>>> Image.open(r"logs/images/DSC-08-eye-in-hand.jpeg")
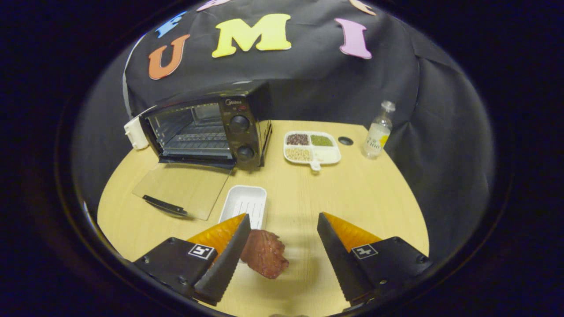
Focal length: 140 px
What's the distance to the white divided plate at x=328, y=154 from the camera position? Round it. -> About 0.37 m.
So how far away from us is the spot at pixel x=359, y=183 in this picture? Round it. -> About 0.31 m.
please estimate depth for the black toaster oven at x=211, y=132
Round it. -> About 0.41 m.
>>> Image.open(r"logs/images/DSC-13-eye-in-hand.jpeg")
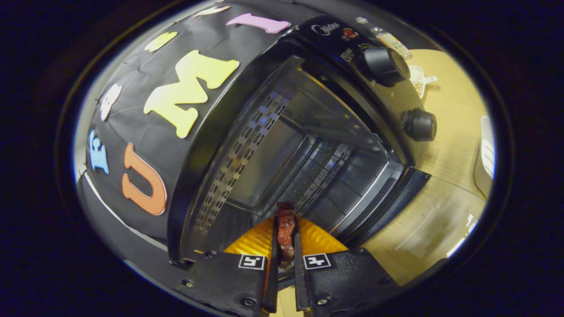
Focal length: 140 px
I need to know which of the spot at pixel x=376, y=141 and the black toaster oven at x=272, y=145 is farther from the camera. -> The black toaster oven at x=272, y=145.
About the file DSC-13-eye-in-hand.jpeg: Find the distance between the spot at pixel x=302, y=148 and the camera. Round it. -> About 0.30 m.
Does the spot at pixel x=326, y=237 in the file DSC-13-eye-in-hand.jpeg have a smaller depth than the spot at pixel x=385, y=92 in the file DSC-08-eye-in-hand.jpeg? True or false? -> True.
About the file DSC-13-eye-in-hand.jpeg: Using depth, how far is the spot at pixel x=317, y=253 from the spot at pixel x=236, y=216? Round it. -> About 0.25 m.
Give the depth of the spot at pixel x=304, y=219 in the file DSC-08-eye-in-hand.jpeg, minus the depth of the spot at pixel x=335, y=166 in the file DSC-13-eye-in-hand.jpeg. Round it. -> 0.05 m.
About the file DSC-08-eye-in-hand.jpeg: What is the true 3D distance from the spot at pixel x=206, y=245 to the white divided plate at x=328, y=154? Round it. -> About 0.36 m.
